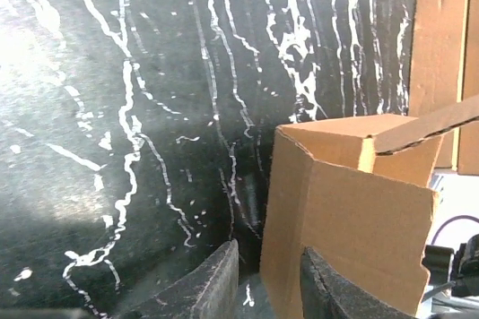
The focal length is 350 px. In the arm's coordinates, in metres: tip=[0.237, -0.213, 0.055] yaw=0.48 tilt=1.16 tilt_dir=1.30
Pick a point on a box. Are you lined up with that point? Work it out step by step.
Box: at (351, 196)
Spot straight below the gripper: (195, 241)
Gap right in the picture ~ 0.018 m
Gap up in the picture ~ 0.024 m
Picture right, in the arm's axes = (cos(yaw), sin(yaw)) = (cos(0.48), sin(0.48)) = (0.887, 0.462)
Picture up, in the arm's axes = (-sin(yaw), cos(yaw)) = (-0.462, 0.887)
Move = gap right * picture right + gap up * picture up = 0.018 * (0.887, 0.462) + 0.024 * (-0.462, 0.887) = (0.005, 0.030) m
New position = tip + move = (0.237, -0.213) + (0.005, 0.030) = (0.242, -0.183) m
Distance to move = sqrt(0.005**2 + 0.030**2) = 0.030 m
Lined up (within 0.02 m)? 0.030 >= 0.02, so no
